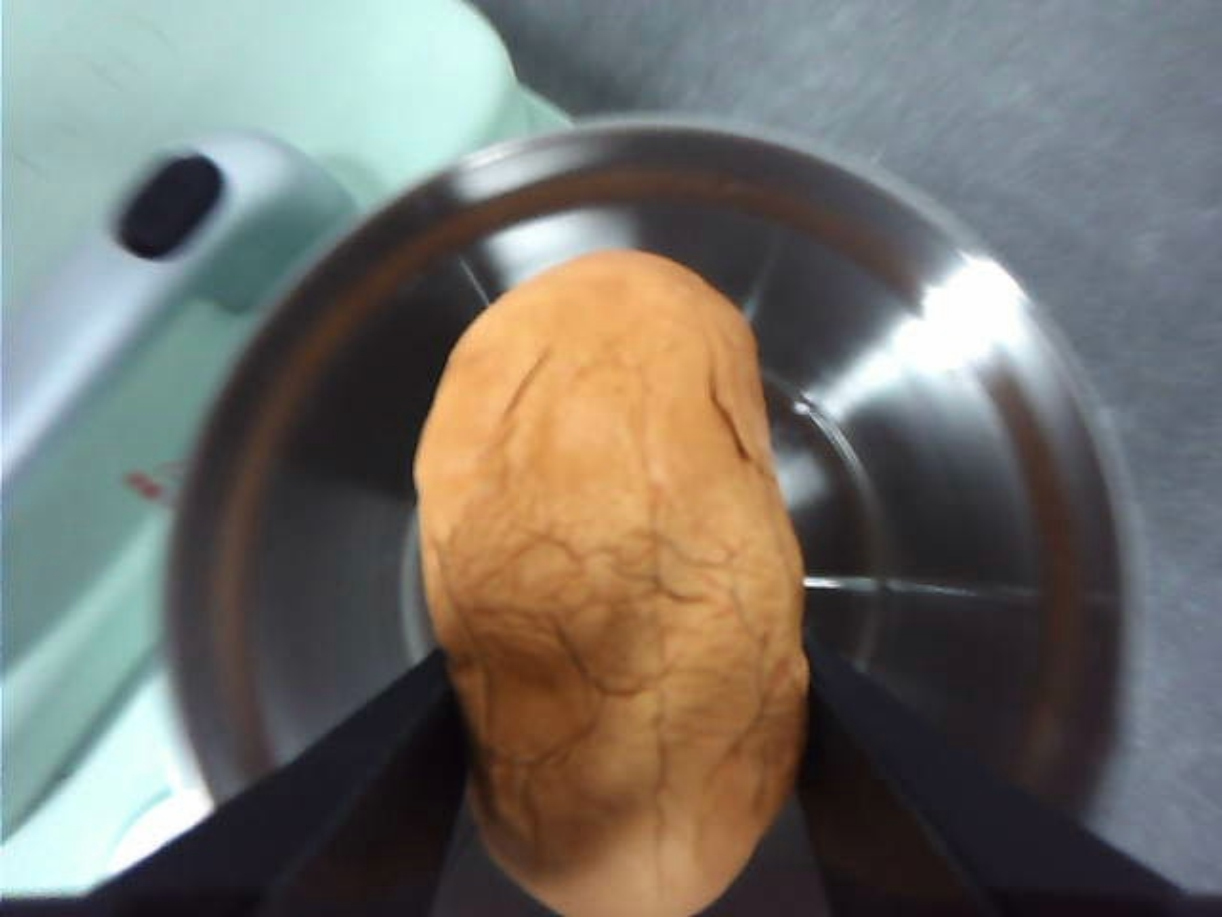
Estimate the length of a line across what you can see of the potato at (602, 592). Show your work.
Real size ≈ 4.5 cm
Endpoints: (434, 629), (798, 550)
Size in the image = √((798 - 434)² + (629 - 550)²) = 372 px
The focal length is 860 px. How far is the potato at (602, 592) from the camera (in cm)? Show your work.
Depth = focal length × real size / size in the image = 860 × 4.5 / 372 = 10.4 cm
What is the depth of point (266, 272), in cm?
18.8
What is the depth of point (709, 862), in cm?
9.9
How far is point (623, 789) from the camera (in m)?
0.097
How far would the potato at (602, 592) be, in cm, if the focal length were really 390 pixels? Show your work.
Depth = focal length × real size / size in the image = 390 × 4.5 / 372 = 4.7 cm
